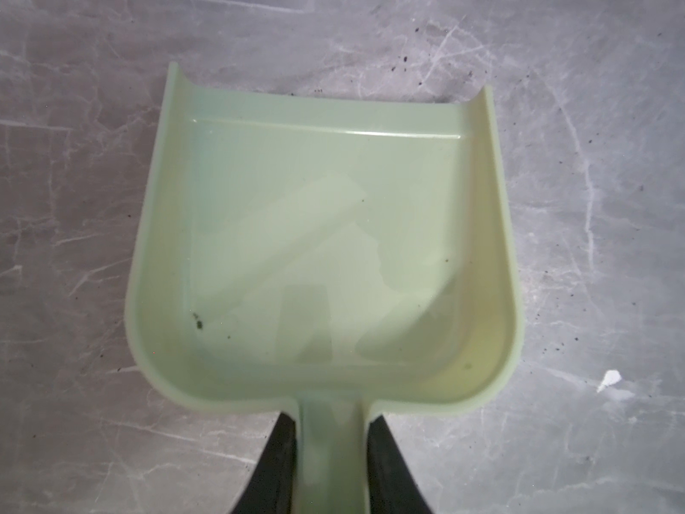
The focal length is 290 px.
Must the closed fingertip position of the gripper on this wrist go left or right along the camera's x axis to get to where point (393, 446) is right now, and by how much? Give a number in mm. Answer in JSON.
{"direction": "right", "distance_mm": 17}

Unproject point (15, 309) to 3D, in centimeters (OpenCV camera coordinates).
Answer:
(-16.7, 2.5, 14.0)

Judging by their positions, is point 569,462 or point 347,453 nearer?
point 347,453

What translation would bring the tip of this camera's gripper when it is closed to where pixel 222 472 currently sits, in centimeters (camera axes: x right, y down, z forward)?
(-5.7, 5.5, 5.3)

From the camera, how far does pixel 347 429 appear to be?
7.7 cm

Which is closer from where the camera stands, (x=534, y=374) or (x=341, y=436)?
(x=341, y=436)

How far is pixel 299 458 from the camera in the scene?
76mm

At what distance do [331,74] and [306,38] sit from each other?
20 mm

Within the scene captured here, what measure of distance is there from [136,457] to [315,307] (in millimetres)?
130

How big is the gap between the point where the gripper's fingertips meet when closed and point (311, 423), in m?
0.021

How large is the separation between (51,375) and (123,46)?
0.159 m

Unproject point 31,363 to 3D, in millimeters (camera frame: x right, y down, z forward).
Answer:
(-160, 51, 142)

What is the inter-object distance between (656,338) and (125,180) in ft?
0.893

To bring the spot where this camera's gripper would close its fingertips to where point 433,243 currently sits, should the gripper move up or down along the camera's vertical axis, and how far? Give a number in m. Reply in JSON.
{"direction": "up", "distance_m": 0.054}

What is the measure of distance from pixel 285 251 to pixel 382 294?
0.041 meters

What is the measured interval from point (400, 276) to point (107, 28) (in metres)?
0.177

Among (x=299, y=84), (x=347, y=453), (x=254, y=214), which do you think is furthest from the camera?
(x=299, y=84)

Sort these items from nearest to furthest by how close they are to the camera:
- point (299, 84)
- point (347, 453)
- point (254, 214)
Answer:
point (347, 453) < point (254, 214) < point (299, 84)

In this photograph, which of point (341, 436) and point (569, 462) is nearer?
point (341, 436)

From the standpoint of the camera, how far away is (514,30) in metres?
0.138

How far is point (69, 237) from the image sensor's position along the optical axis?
0.453ft

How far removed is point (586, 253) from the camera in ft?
0.478

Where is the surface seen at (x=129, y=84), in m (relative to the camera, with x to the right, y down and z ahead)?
(-0.104, -0.079, 0.134)

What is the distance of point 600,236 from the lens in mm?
145

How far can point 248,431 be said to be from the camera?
0.482 ft

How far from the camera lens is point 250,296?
0.107 m

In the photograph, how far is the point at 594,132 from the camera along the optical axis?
0.466 feet
